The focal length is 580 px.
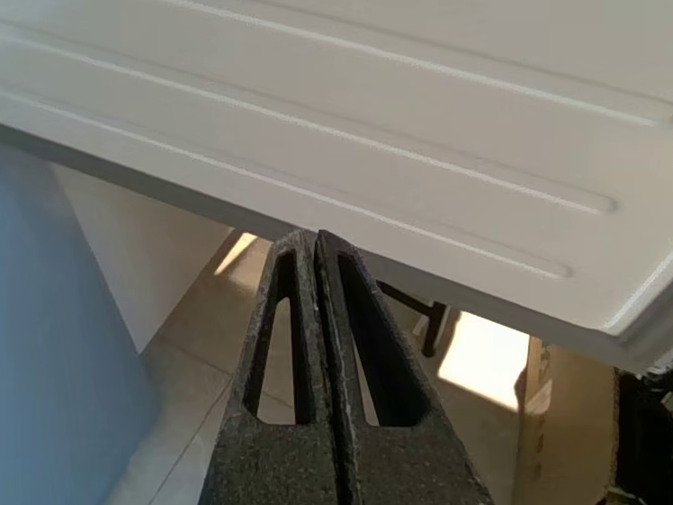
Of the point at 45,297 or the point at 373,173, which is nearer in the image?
the point at 373,173

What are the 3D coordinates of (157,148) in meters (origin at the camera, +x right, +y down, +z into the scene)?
(-0.126, -0.074, 0.400)

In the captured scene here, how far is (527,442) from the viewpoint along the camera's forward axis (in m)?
1.189

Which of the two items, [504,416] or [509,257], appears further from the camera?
[504,416]

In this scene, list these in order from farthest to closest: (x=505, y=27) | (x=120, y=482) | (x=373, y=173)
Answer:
(x=120, y=482) → (x=373, y=173) → (x=505, y=27)

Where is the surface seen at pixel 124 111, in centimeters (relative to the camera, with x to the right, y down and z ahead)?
(-14.4, -9.6, 38.1)

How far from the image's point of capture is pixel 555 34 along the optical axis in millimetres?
246

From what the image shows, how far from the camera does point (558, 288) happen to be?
14.20 inches

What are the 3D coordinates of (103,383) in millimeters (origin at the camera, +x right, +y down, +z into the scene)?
(-358, 201, 848)

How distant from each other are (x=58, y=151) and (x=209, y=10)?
0.761 ft

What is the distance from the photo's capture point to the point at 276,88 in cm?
32.3

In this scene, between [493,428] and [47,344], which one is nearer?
[47,344]

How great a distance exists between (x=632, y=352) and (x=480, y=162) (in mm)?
160

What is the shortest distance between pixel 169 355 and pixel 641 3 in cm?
116.0

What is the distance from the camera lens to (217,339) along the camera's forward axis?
50.16 inches

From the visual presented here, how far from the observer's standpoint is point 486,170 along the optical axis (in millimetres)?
315

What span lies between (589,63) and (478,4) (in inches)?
2.02

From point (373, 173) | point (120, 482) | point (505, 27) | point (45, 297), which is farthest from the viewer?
point (120, 482)

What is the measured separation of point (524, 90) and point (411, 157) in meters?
0.073

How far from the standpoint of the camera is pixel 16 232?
0.571 m

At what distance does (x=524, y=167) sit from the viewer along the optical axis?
0.304 m

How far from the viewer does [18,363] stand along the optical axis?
64.4 centimetres

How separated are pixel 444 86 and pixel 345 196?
11.1cm
